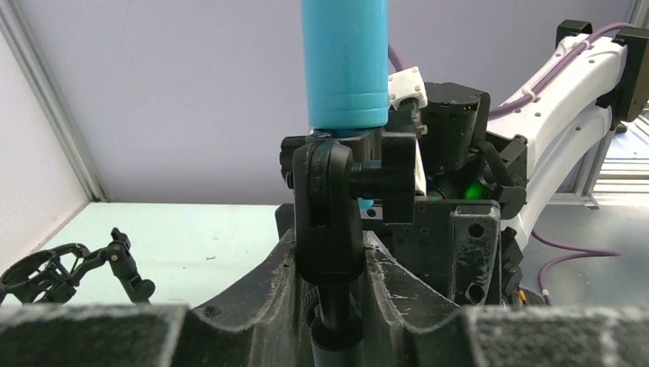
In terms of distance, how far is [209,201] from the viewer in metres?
0.88

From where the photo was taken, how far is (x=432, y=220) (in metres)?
0.22

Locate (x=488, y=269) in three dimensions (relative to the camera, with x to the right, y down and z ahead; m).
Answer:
(0.084, 0.044, 0.194)

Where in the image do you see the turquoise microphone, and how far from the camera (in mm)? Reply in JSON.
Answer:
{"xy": [345, 50], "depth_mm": 129}

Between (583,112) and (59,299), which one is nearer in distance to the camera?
(59,299)

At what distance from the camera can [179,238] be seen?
713 mm

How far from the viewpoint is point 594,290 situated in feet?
1.75

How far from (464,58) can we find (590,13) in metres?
0.19

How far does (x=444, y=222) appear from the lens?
21.3cm

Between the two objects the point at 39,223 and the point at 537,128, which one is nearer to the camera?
the point at 537,128

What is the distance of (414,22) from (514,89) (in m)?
0.21

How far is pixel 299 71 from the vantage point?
2.270 ft

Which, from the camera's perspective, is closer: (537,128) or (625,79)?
(537,128)

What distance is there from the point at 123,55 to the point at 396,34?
19.42 inches

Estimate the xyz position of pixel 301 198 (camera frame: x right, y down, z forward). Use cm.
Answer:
(-0.6, 0.4, 10.7)

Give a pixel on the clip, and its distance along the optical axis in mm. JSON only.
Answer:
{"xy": [331, 199], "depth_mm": 105}

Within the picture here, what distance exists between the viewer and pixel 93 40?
71.4cm

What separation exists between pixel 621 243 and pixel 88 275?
34.63 inches

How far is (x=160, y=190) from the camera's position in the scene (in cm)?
87.6
